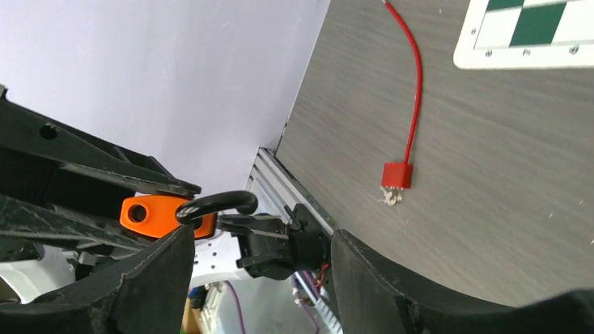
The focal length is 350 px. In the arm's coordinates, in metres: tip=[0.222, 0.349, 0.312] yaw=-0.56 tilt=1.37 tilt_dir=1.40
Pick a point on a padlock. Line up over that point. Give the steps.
Padlock: pixel (157, 217)
Going straight down, the gripper lands at: (575, 259)
Gap right in the image ≈ -0.036 m
Gap up in the image ≈ 0.010 m
Image right, in the arm's axes = (cos(yaw), sin(yaw)) = (cos(-0.56), sin(-0.56)) = (0.847, -0.531)
Image up, in the arm's axes = (-sin(yaw), cos(yaw)) = (0.531, 0.847)
Move = gap right × image right + gap up × image up = -0.036 × (0.847, -0.531) + 0.010 × (0.531, 0.847) = (-0.025, 0.028) m
Target = tip + move = (0.222, 0.349) + (-0.025, 0.028) = (0.197, 0.377) m
Distance to move = √((-0.025)² + 0.028²) = 0.038 m
Lined up before moving (within 0.02 m)? 0.038 ≥ 0.02, so no
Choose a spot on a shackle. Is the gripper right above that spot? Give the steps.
Shackle: pixel (217, 205)
Going straight down, the gripper lands at: (575, 259)
Gap right in the image ≈ -0.018 m
Gap up in the image ≈ 0.015 m
Image right, in the arm's axes = (cos(yaw), sin(yaw)) = (cos(-0.56), sin(-0.56)) = (0.847, -0.531)
Image up, in the arm's axes = (-sin(yaw), cos(yaw)) = (0.531, 0.847)
Move = gap right × image right + gap up × image up = -0.018 × (0.847, -0.531) + 0.015 × (0.531, 0.847) = (-0.007, 0.022) m
Target = tip + move = (0.222, 0.349) + (-0.007, 0.022) = (0.215, 0.371) m
Distance to move = √((-0.007)² + 0.022²) = 0.023 m
Lined up (within 0.02 m)? 0.023 ≥ 0.02, so no
